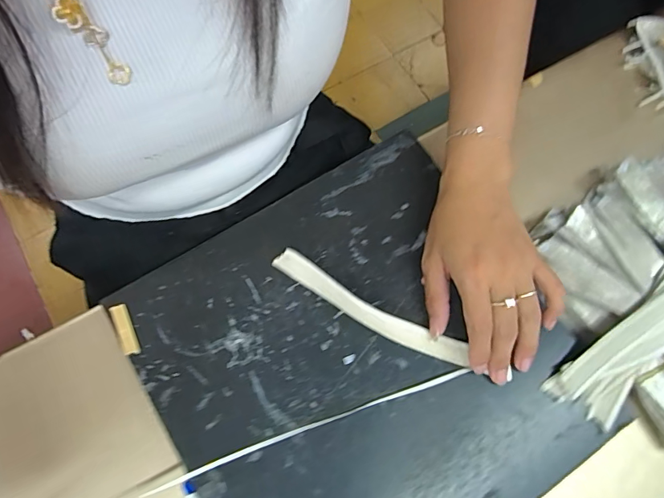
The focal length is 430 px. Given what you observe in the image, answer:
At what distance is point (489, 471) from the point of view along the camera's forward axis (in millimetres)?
306

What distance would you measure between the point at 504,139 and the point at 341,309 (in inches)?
7.22

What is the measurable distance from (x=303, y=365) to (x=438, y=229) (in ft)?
0.485

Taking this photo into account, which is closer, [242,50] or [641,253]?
[242,50]

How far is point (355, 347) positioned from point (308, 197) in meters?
0.136

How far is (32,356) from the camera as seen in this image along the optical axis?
0.354 meters

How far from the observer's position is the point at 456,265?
30.9 centimetres

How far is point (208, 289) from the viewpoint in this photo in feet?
1.143

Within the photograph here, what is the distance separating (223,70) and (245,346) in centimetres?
20.3

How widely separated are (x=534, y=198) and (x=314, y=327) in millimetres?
269

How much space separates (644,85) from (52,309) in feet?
4.250

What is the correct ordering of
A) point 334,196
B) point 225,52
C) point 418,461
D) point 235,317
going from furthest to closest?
point 334,196 → point 235,317 → point 418,461 → point 225,52

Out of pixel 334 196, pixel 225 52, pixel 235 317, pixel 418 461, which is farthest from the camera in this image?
pixel 334 196

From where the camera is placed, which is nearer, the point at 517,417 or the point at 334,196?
the point at 517,417

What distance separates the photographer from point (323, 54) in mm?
254

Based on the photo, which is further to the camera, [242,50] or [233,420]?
[233,420]

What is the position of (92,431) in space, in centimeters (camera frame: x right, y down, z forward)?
(-19.1, 14.5, 34.1)

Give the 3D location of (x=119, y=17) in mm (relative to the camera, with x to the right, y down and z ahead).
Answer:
(-92, -101, 190)

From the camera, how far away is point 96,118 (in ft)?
0.684

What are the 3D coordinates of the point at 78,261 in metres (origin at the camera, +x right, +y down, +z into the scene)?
(-0.274, 0.014, 0.468)

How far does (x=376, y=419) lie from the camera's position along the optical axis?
31.7 centimetres

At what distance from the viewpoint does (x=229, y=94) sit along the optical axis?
0.227m

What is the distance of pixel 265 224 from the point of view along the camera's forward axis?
36.6 cm
